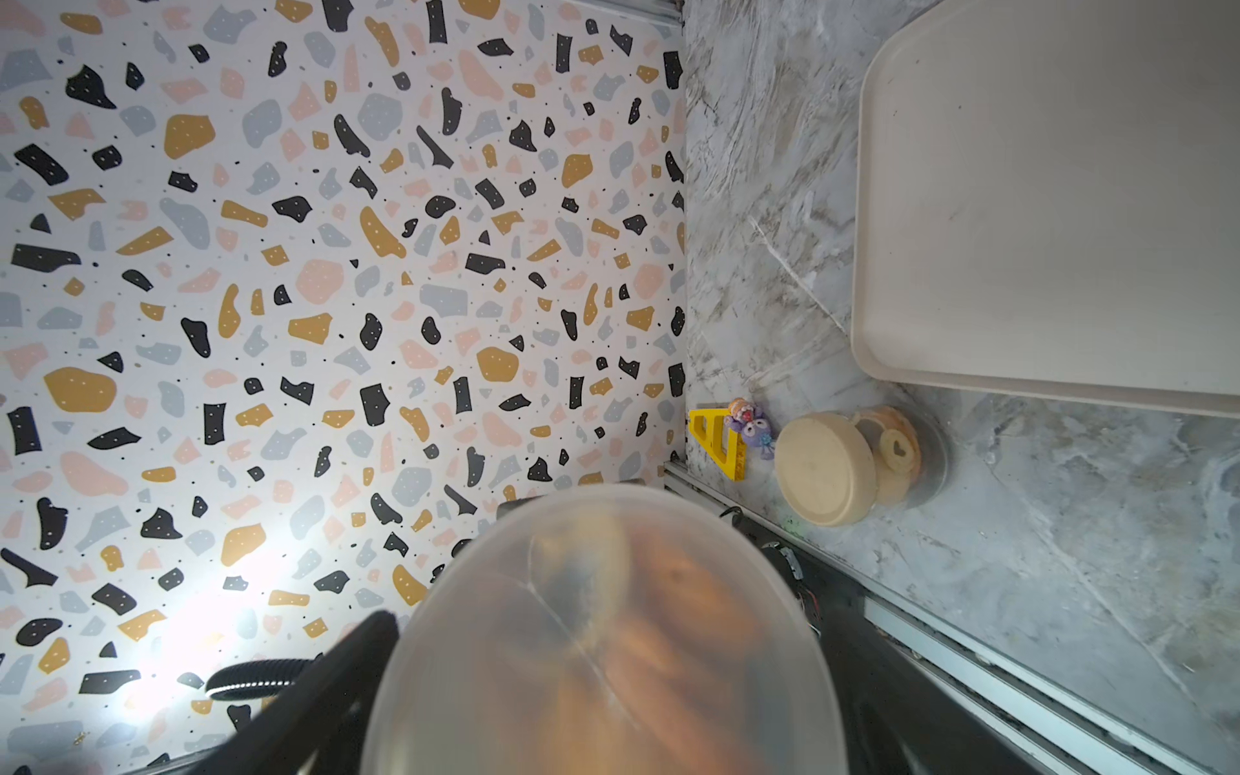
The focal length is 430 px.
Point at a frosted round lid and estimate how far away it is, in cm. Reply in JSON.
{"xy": [609, 641], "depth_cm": 8.3}
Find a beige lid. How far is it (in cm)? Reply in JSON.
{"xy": [824, 461], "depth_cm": 32.8}
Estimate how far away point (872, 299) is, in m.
0.40
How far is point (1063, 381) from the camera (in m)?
0.28
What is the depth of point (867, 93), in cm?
38.4
